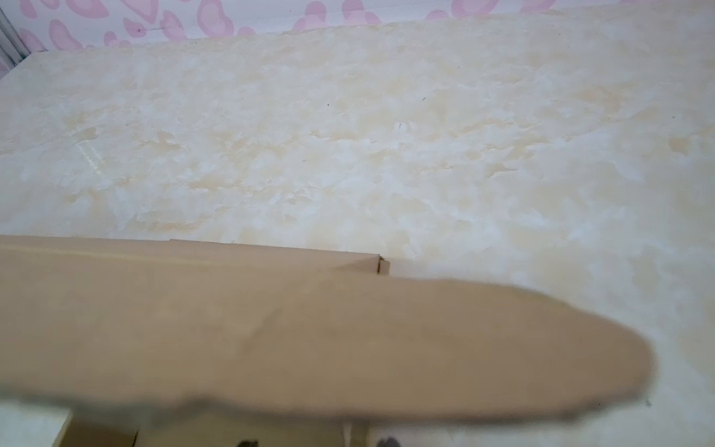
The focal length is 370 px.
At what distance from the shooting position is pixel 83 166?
15.03 inches

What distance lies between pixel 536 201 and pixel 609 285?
0.251ft

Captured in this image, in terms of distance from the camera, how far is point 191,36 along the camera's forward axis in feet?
1.934

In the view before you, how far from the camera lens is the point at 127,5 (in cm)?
56.4

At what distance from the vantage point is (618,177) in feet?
1.031

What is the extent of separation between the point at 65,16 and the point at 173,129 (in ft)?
1.305

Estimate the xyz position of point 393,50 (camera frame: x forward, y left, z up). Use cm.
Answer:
(47.3, -4.0, 19.6)

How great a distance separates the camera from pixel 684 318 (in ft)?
0.780

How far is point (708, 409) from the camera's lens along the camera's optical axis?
0.676 feet

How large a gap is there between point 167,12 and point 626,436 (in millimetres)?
706

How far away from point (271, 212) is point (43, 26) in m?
0.633

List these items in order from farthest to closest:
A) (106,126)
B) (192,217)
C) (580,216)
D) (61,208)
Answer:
(106,126), (61,208), (192,217), (580,216)

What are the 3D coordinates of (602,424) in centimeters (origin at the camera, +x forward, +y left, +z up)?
(20.3, -12.7, -10.0)

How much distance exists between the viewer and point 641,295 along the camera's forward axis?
0.249 metres

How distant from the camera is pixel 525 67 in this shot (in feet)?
1.386

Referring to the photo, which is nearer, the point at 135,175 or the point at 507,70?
the point at 135,175

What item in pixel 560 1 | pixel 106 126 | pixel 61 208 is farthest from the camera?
pixel 560 1

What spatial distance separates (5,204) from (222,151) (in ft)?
0.791

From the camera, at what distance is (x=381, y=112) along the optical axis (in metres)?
0.395

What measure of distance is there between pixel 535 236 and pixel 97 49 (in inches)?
26.84

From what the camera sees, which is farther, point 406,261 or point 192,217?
point 192,217

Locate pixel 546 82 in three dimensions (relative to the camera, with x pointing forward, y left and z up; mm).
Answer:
(403, -184, 130)

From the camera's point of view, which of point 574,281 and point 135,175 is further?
point 135,175
